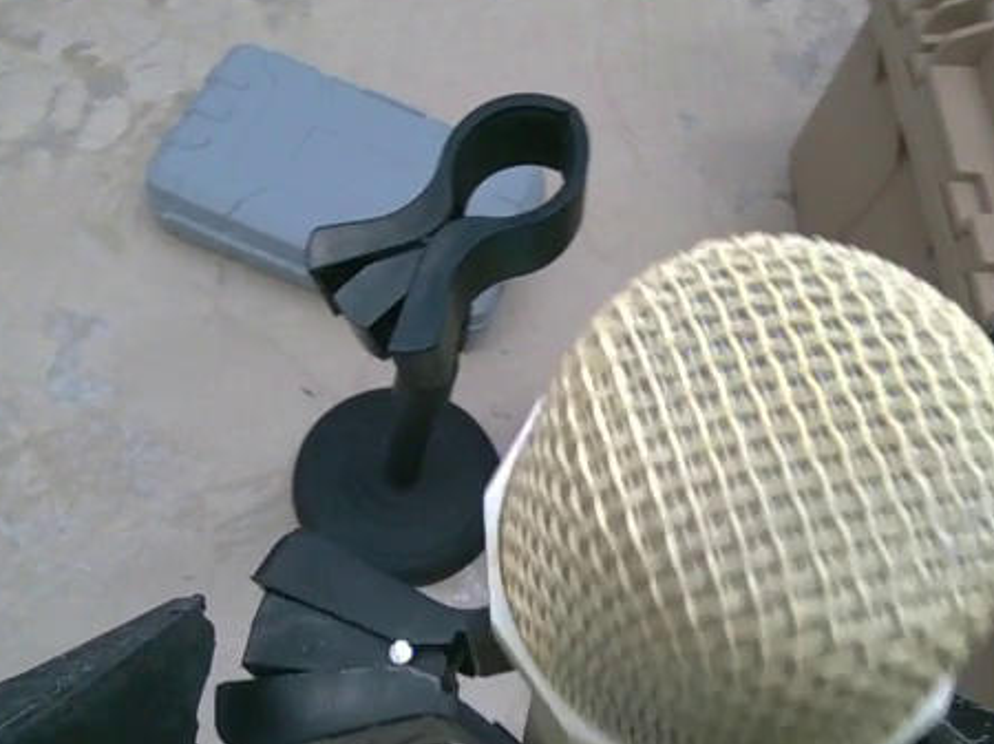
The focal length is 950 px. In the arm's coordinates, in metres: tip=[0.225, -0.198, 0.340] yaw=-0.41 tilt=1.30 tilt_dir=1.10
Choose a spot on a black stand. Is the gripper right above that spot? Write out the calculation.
Black stand: at (398, 455)
Spot straight below the gripper: (495, 625)
Offset right in the image ≈ -0.006 m
Offset up in the image ≈ 0.160 m
Image right, in the arm's axes = (cos(yaw), sin(yaw)) = (cos(-0.41), sin(-0.41)) = (0.917, -0.399)
Image up, in the arm's axes = (-sin(yaw), cos(yaw)) = (0.399, 0.917)
Move = offset right × image right + offset up × image up = -0.006 × (0.917, -0.399) + 0.160 × (0.399, 0.917) = (0.058, 0.149) m
Goal = tip + move = (0.225, -0.198) + (0.058, 0.149) = (0.283, -0.049) m
Distance to move = √(0.058² + 0.149²) = 0.160 m
Lined up (within 0.02 m)? 0.160 ≥ 0.02, so no
